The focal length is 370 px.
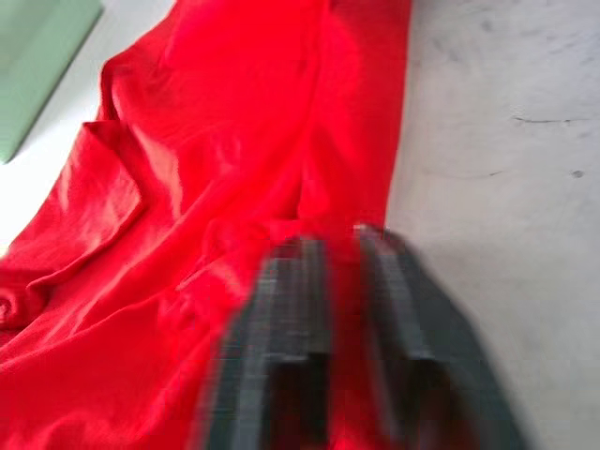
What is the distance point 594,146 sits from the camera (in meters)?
0.099

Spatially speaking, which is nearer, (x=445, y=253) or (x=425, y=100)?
(x=445, y=253)

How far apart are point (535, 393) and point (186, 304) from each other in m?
0.102

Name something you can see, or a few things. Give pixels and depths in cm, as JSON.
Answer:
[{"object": "shirt", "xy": [234, 140], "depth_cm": 16.4}]

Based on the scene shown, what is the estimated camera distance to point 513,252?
0.098 meters

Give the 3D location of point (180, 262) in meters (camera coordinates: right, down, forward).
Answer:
(-0.047, 0.015, 0.144)

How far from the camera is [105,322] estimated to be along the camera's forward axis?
13.4 centimetres

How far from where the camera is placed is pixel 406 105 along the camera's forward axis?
0.137 m

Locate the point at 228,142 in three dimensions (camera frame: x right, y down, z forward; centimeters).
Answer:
(-3.2, -3.7, 16.5)

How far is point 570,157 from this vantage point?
101 mm

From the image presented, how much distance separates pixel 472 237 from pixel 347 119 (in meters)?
0.057

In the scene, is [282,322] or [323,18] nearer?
[282,322]

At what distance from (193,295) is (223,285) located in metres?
0.017

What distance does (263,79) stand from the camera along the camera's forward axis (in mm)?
177

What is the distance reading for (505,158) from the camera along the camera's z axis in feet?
0.364

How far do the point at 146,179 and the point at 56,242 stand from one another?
0.189 ft

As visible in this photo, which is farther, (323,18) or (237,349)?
(323,18)

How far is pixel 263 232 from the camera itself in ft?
0.394
